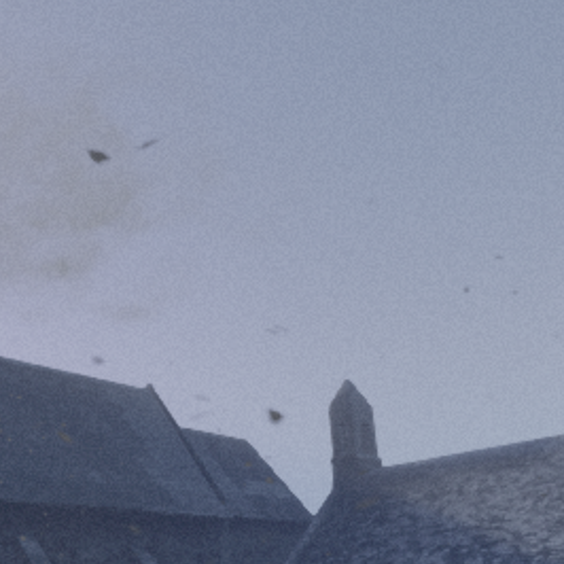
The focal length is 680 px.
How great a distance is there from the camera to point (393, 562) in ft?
71.0

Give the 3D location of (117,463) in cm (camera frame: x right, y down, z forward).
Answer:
(-592, 657, 2314)

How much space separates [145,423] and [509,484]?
45.6 ft

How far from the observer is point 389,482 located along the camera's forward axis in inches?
1045

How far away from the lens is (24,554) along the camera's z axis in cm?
1721

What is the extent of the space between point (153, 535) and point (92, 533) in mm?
2603

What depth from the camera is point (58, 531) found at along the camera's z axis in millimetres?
18990

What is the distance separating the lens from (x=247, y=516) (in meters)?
25.6

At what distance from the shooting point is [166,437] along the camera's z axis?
1063 inches

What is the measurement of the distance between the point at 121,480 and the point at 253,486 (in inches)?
320

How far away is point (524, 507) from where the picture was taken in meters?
21.3

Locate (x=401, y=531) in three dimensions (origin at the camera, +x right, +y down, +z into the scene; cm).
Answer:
(419, 882, 2309)

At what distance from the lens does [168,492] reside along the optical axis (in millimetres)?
23490

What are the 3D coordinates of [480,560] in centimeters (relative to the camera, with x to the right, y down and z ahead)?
(595, 847, 1990)

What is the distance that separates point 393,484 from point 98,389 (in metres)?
12.5

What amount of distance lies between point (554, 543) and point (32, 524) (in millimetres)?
15137

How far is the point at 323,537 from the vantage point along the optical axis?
25.0m

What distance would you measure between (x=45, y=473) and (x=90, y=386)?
6935 millimetres
